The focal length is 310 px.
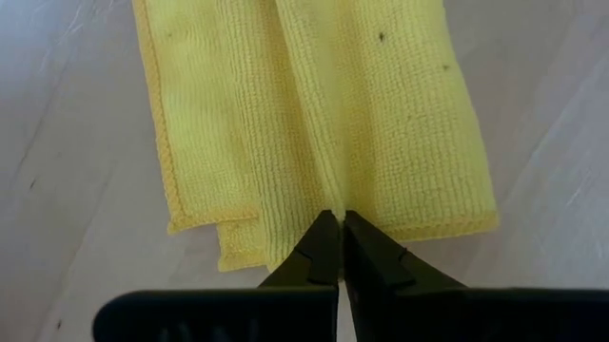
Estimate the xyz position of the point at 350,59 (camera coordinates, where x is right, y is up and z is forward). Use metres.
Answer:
(0.016, 0.042, 0.112)

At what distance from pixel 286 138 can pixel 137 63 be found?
8.1cm

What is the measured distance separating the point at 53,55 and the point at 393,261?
173 millimetres

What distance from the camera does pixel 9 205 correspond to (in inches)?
5.67

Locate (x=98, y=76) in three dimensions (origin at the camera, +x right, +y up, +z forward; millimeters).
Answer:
(-95, 44, 138)

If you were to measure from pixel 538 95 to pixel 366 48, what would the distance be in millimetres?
64

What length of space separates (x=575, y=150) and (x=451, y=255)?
56 millimetres

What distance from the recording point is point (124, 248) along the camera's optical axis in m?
0.134

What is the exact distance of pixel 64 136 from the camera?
0.140 meters

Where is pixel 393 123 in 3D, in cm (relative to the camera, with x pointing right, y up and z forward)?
(2.9, 1.7, 10.3)

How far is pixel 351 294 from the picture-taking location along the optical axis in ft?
0.279

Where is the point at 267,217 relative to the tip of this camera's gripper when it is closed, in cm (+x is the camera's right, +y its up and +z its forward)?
(-2.4, 0.4, 0.1)

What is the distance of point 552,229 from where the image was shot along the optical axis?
4.24 inches

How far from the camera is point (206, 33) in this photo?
4.86 inches

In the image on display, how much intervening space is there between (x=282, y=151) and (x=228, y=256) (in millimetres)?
49

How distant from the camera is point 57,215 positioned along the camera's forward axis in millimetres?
140

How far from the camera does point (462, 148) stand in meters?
0.096

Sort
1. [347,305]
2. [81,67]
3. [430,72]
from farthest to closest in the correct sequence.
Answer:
[81,67], [347,305], [430,72]

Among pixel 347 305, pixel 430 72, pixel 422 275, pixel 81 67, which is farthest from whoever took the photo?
pixel 81 67

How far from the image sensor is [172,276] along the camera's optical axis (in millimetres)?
130

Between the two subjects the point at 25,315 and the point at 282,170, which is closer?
the point at 282,170

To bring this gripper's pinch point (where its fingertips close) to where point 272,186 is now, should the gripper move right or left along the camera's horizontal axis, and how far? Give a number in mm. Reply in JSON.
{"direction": "left", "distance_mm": 22}

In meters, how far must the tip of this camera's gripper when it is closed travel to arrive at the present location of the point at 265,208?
0.026

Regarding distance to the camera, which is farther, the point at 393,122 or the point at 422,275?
the point at 393,122

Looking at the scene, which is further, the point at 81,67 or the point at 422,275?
the point at 81,67

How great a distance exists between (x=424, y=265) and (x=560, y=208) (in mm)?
77

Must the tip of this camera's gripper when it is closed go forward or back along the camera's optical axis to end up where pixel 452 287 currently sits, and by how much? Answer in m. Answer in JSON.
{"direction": "back", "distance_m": 0.053}
